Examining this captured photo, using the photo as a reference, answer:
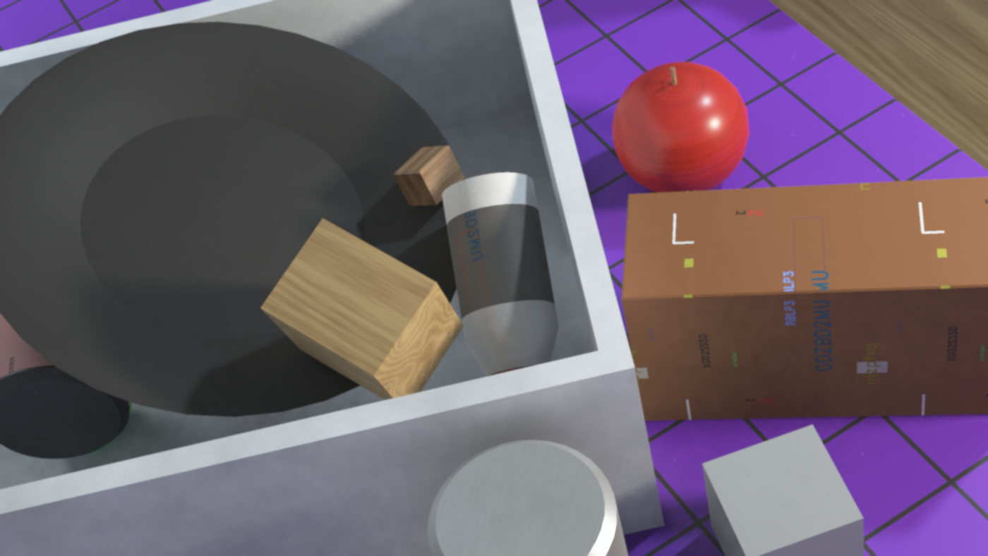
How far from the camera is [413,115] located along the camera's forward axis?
0.793 metres

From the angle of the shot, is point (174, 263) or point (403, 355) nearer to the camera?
point (403, 355)

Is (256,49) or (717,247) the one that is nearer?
(717,247)

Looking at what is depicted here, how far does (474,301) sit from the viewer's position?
0.707 m

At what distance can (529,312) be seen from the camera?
70.1 centimetres

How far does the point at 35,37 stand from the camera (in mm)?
1044

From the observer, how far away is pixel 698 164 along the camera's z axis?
80.6 cm

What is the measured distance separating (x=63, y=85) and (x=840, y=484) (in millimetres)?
412

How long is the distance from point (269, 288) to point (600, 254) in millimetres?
163

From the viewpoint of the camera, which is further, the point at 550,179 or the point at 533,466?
the point at 550,179

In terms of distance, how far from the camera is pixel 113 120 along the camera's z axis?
77.2cm

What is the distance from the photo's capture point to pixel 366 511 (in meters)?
0.677

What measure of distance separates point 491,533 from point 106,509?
164 millimetres

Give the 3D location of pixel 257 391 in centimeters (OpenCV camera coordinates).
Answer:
(-10.3, 5.0, 68.9)

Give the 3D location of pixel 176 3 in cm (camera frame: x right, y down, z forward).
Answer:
(-20.8, -18.1, 104.0)

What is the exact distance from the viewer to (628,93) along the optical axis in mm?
823
